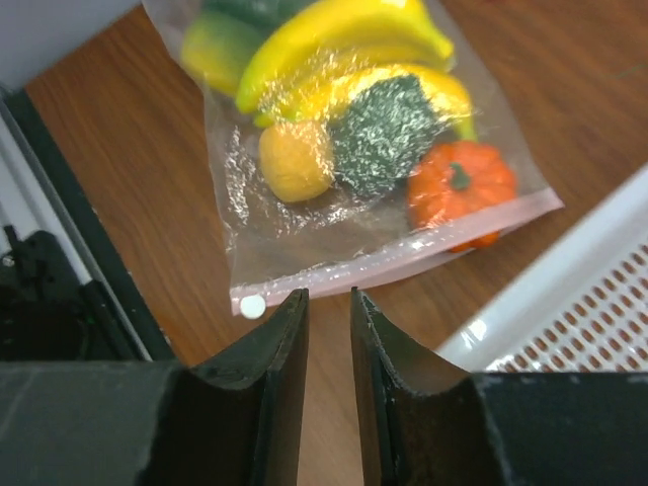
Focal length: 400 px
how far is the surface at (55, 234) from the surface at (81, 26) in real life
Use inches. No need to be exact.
approximately 9 inches
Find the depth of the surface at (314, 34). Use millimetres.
approximately 286 millimetres
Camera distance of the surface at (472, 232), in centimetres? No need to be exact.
approximately 25 centimetres
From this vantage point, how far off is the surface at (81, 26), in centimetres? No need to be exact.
approximately 42 centimetres
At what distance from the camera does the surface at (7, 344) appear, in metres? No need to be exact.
approximately 0.25 metres
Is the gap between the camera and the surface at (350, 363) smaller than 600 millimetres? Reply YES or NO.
YES
